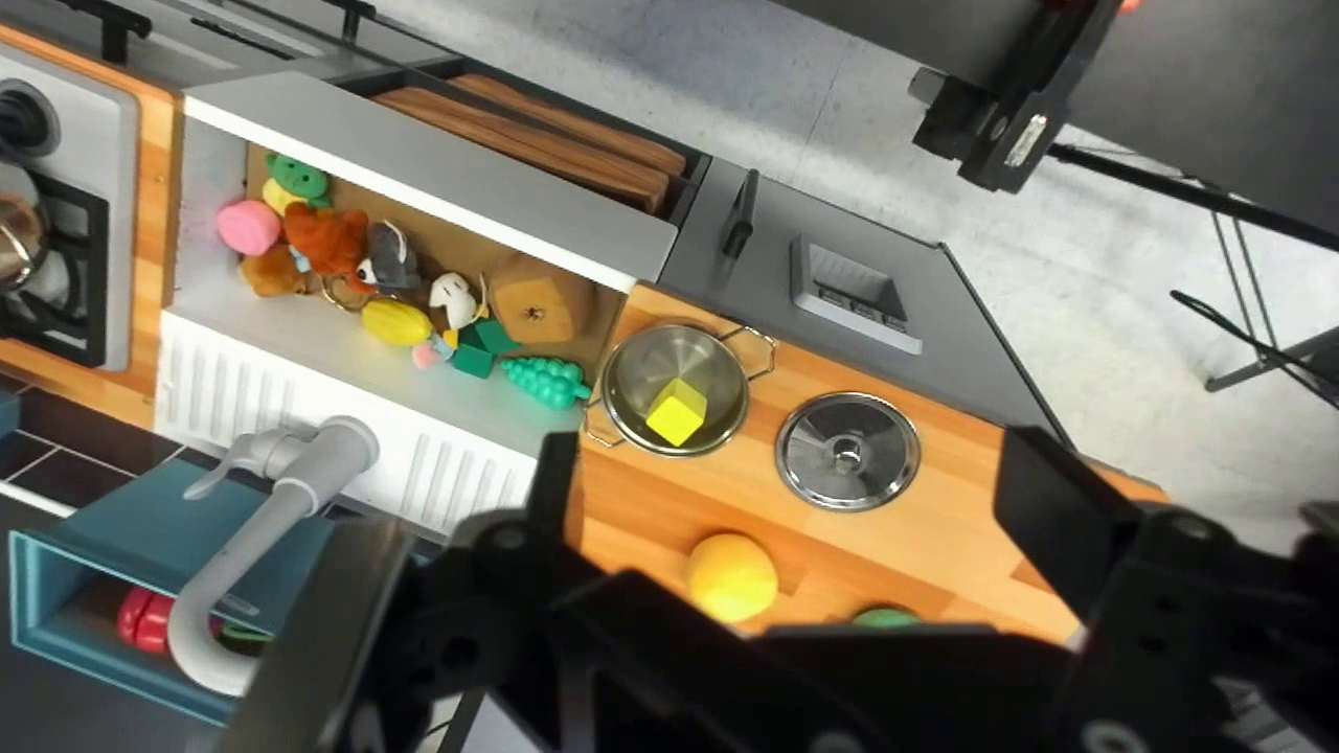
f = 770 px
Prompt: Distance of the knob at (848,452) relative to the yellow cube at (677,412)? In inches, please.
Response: From the yellow cube at (677,412) to the knob at (848,452) it is 5.0in.

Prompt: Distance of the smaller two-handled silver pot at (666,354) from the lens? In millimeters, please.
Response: The camera sees the smaller two-handled silver pot at (666,354) at a depth of 523mm.

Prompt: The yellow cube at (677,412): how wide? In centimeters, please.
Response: Measured across, the yellow cube at (677,412) comes to 3.5cm.

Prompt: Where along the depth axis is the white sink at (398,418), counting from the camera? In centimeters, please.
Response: Relative to the camera, the white sink at (398,418) sits at a depth of 58.5cm.

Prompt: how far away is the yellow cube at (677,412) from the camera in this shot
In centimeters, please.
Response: In this image, the depth of the yellow cube at (677,412) is roughly 51.8cm.

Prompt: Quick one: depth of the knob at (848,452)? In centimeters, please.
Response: The distance from the camera to the knob at (848,452) is 54.3cm.

